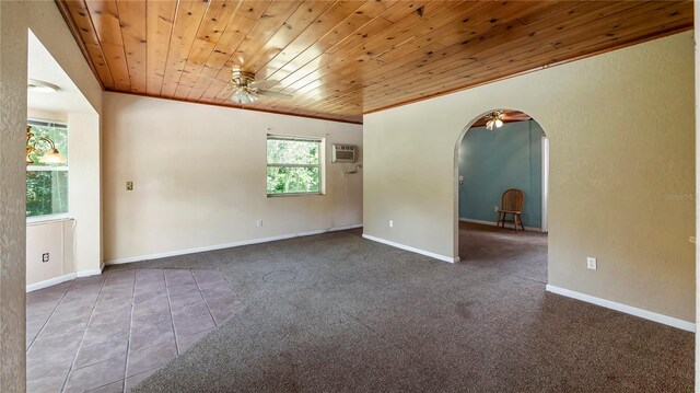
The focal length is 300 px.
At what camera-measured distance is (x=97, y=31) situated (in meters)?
2.46

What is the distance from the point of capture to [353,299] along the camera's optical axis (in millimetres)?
3082

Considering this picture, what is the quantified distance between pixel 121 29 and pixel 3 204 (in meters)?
1.98

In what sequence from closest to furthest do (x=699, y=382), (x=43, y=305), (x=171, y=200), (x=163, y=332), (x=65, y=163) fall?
1. (x=699, y=382)
2. (x=163, y=332)
3. (x=43, y=305)
4. (x=65, y=163)
5. (x=171, y=200)

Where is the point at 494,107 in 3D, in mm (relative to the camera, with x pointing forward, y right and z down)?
(3729, 1786, -1092)

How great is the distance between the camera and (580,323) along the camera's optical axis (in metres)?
2.56

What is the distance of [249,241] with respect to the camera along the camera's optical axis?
5.46m

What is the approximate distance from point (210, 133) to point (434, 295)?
4.24 meters

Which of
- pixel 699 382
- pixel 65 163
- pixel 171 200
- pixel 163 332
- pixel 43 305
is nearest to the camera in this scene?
pixel 699 382

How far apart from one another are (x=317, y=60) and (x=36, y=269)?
12.7ft

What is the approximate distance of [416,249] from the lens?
486 centimetres

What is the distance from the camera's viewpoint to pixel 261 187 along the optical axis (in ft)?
18.3

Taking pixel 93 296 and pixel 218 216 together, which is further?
pixel 218 216

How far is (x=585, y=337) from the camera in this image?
92.0 inches

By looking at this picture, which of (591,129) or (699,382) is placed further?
(591,129)

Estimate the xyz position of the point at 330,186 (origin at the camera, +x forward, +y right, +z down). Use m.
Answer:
(6.48, -0.41, -0.21)

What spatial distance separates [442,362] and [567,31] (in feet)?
8.93

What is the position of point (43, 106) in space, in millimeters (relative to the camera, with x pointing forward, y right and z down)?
(3379, -3426, -1002)

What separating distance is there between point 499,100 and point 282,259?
142 inches

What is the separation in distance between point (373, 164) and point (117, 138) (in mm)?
3973

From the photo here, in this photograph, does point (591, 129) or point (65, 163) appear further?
point (65, 163)

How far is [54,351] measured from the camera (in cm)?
216

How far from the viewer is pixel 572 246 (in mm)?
3098
